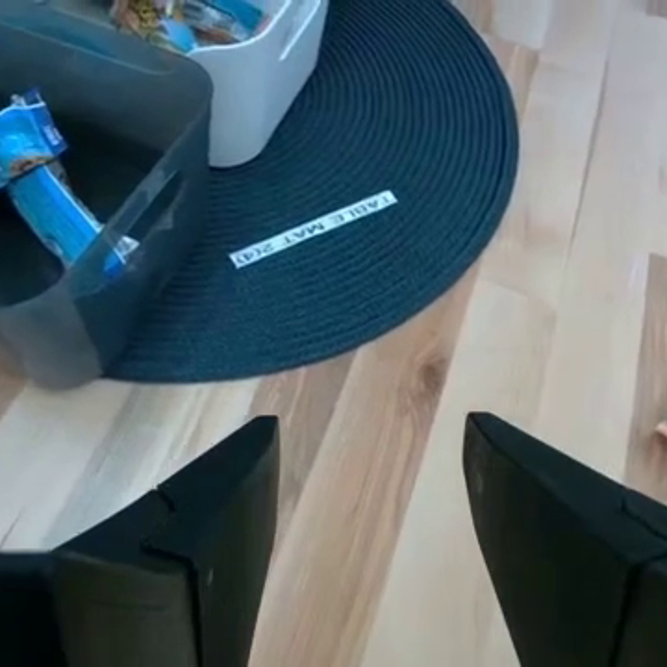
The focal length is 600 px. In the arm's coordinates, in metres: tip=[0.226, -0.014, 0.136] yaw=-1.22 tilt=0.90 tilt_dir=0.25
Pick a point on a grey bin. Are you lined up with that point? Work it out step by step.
Grey bin: pixel (2, 260)
Where the gripper would land, going straight down: (302, 580)
Offset right in the image ≈ -0.148 m
Offset up in the image ≈ 0.142 m
Image right, in the arm's axes = (cos(yaw), sin(yaw)) = (cos(-1.22), sin(-1.22)) = (0.344, -0.939)
Image up, in the arm's axes = (-sin(yaw), cos(yaw)) = (0.939, 0.344)
Move = offset right × image right + offset up × image up = -0.148 × (0.344, -0.939) + 0.142 × (0.939, 0.344) = (0.082, 0.188) m
New position = tip + move = (0.226, -0.014) + (0.082, 0.188) = (0.308, 0.174) m
Distance to move = √(0.082² + 0.188²) = 0.205 m
Lined up (within 0.02 m)? 0.205 ≥ 0.02, so no
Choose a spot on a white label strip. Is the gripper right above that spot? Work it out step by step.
White label strip: pixel (315, 226)
Where the gripper would land, going straight down: (302, 580)
Offset right in the image ≈ 0.004 m
Offset up in the image ≈ 0.173 m
Image right, in the arm's axes = (cos(yaw), sin(yaw)) = (cos(-1.22), sin(-1.22)) = (0.344, -0.939)
Image up, in the arm's axes = (-sin(yaw), cos(yaw)) = (0.939, 0.344)
Move = offset right × image right + offset up × image up = 0.004 × (0.344, -0.939) + 0.173 × (0.939, 0.344) = (0.164, 0.056) m
New position = tip + move = (0.226, -0.014) + (0.164, 0.056) = (0.390, 0.042) m
Distance to move = √(0.164² + 0.056²) = 0.173 m
Lined up (within 0.02 m)? 0.173 ≥ 0.02, so no
